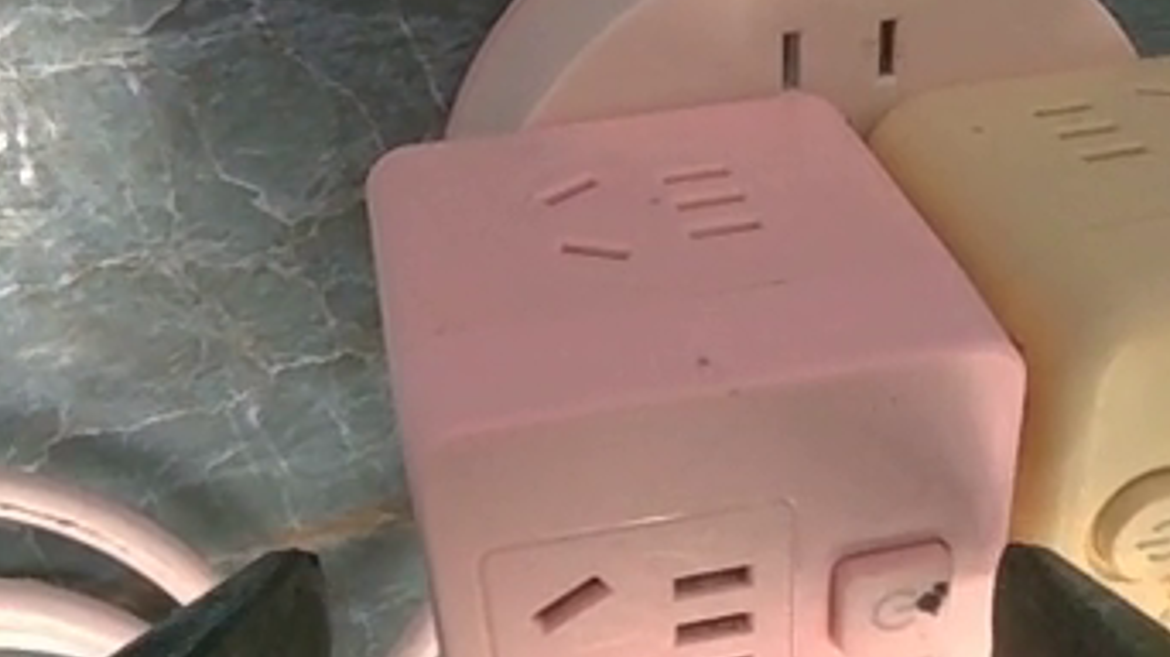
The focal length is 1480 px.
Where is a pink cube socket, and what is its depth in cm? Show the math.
Pixel: (706, 367)
Edge pixels: (416, 507), (1020, 406)
Size in pixels = √((1020 - 416)² + (507 - 406)²) = 612 px
Physical size ≈ 5.7 cm
Depth = focal length · physical size / size in pixels = 1480 · 5.7 / 612 = 13.8 cm
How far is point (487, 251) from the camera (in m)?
0.148
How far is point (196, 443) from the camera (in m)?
0.225
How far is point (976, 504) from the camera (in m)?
0.145
